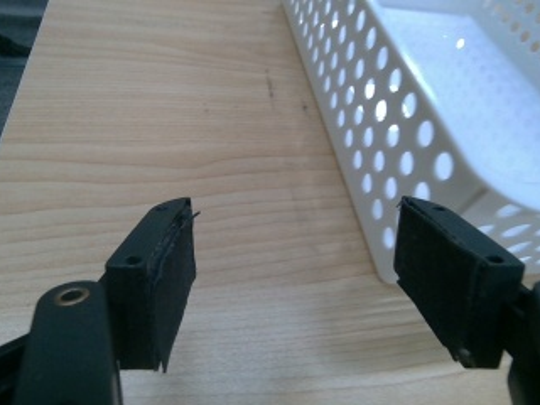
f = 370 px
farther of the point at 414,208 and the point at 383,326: the point at 383,326
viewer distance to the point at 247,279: 6.4 inches
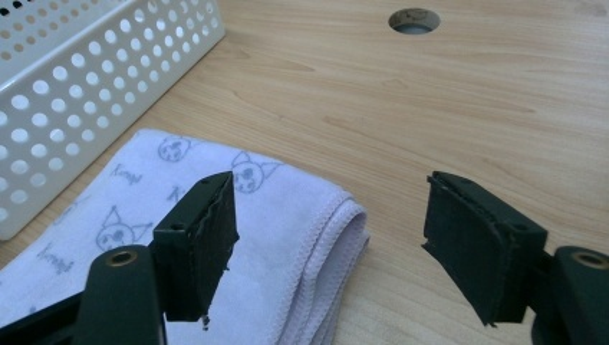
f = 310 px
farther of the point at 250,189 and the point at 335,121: the point at 335,121
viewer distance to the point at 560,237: 6.7 inches
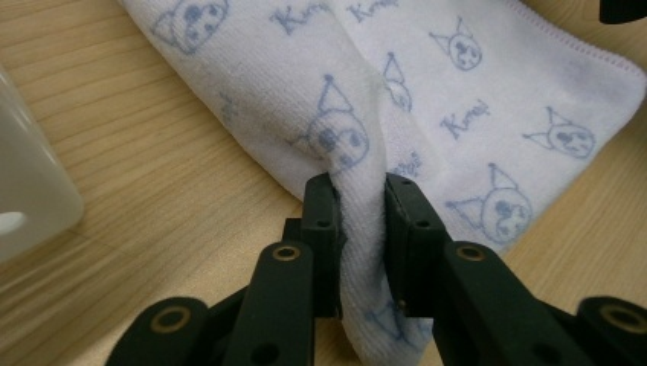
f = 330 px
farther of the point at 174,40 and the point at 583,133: the point at 583,133
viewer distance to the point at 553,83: 6.6 inches
